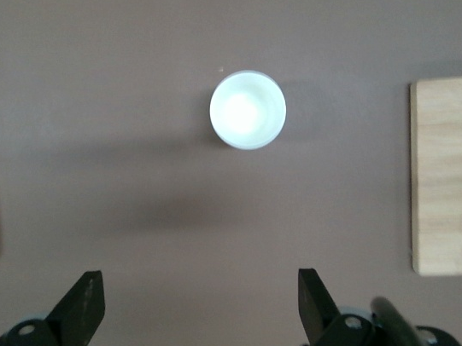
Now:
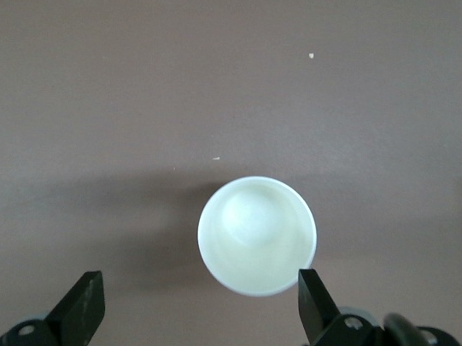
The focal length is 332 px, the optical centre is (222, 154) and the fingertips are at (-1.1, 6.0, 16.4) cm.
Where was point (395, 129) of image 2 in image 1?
[352, 48]
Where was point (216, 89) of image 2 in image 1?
[221, 17]
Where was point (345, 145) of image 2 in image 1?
[316, 60]
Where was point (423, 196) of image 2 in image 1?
[368, 97]
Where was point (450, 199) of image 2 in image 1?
[387, 100]
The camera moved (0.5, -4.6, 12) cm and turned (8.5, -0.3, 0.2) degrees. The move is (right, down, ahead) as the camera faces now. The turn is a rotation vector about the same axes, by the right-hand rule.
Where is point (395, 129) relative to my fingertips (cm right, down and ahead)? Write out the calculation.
Same point in image 1: (352, 48)
Lens distortion: small
Corrected for the turn = (352, 48) rotated by (-8.5, 0.3, -0.2) degrees = (349, 100)
Shift in x = 349 - 395 = -46 px
Pixels from centre = 349 - 222 = 127 px
Depth = (focal length * move right - pixels from centre * move ahead) / shift = (332 * 0.5 - 127 * 12) / (-46) = (166 - 1524) / (-46) = -1358 / (-46) = 29.5 cm
Right of the camera: about 15.6 cm
Down from the camera: about -2.3 cm
From the fingertips = (right, down, depth) - fingertips = (15.6, -2.3, 29.5) - (-1.1, 6.0, 16.4) = (16.7, -8.3, 13.1) cm
Between the fingers? no
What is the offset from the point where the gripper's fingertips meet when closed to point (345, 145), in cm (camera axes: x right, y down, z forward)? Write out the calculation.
Same point in image 1: (316, 60)
Lens distortion: small
Corrected for the turn = (316, 60) rotated by (-8.5, 0.3, -0.2) degrees = (315, 111)
Shift in y = 111 - 145 = -34 px
Pixels from centre = 111 - 154 = -43 px
Depth = (focal length * move down - pixels from centre * move ahead) / shift = (332 * (-4.6) - (-43) * 12) / (-34) = (-1527.2 - (-516)) / (-34) = -1011.2 / (-34) = 29.7 cm
Right of the camera = (x - centre x) * depth / focal length = (345 - 222) * 29.7 / 332 = 11.0 cm
Down from the camera = (y - centre y) * depth / focal length = (145 - 154) * 29.7 / 332 = -0.8 cm
From the fingertips = (right, down, depth) - fingertips = (11.0, -0.8, 29.7) - (-1.1, 6.0, 16.4) = (12.1, -6.8, 13.3) cm
Between the fingers? no
